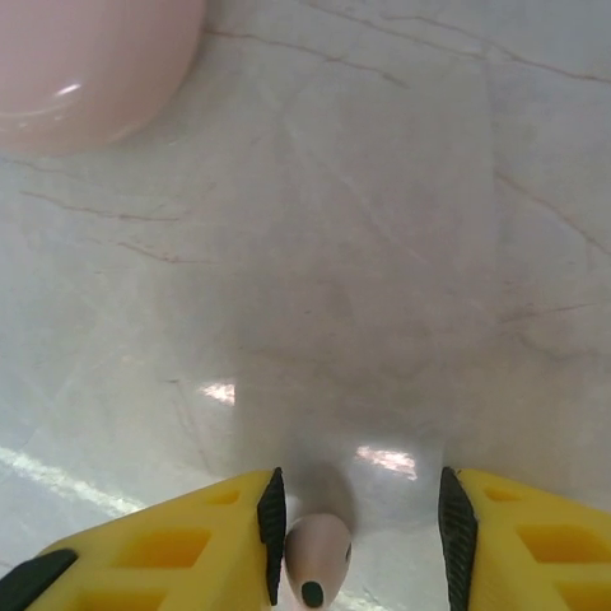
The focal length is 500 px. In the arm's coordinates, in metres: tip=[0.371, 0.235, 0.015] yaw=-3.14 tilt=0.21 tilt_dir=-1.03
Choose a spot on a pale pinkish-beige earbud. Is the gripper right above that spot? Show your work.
Pale pinkish-beige earbud: at (315, 560)
Where the gripper would land: (362, 487)
Offset right in the picture ≈ -0.007 m
Offset up in the picture ≈ -0.007 m
Picture right, in the arm's axes = (cos(yaw), sin(yaw)) = (cos(-3.14), sin(-3.14)) = (-1.000, -0.002)
Picture up, in the arm's axes = (-sin(yaw), cos(yaw)) = (0.002, -1.000)
Move = offset right × picture right + offset up × picture up = -0.007 × (-1.000, -0.002) + (-0.007) × (0.002, -1.000) = (0.007, 0.007) m
New position = tip + move = (0.371, 0.235) + (0.007, 0.007) = (0.378, 0.242) m
Distance to move = √(0.007² + 0.007²) = 0.010 m
Lined up (within 0.02 m)? 0.010 < 0.02, so yes
